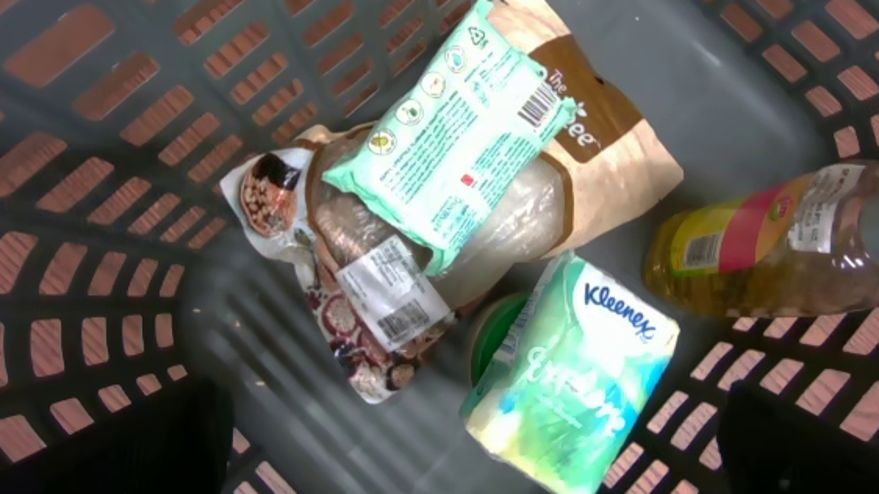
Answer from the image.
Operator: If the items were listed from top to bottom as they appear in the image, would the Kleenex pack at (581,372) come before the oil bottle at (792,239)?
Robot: no
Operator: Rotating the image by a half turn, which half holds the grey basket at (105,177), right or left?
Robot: right
